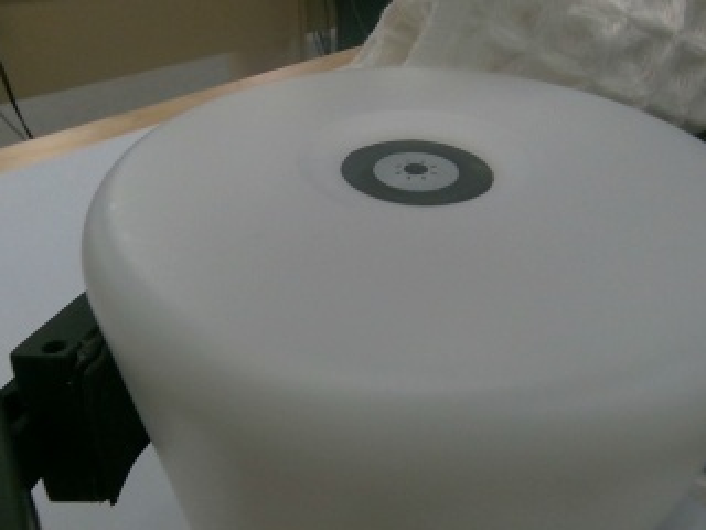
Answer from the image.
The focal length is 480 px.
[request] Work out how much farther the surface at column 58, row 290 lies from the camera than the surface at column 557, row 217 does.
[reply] 17.3 centimetres behind.
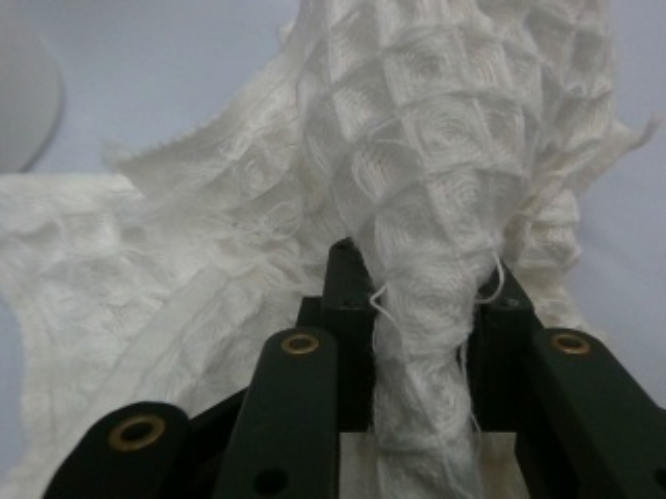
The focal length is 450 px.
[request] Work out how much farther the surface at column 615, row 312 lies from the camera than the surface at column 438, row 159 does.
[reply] 6.3 centimetres behind.
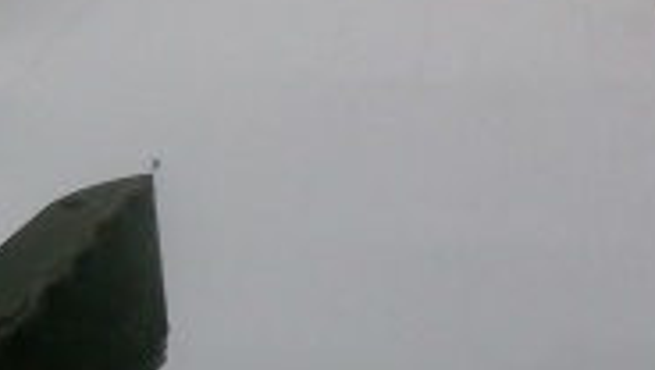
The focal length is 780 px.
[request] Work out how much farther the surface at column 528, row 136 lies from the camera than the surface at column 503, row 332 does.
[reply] 6.5 centimetres behind.
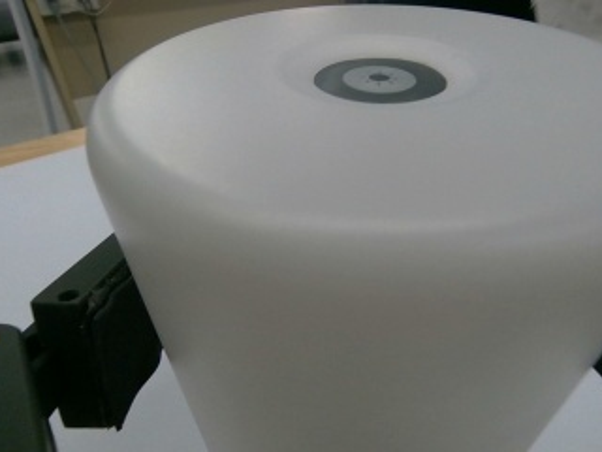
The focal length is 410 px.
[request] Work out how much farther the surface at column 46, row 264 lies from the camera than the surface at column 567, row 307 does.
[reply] 20.0 centimetres behind.
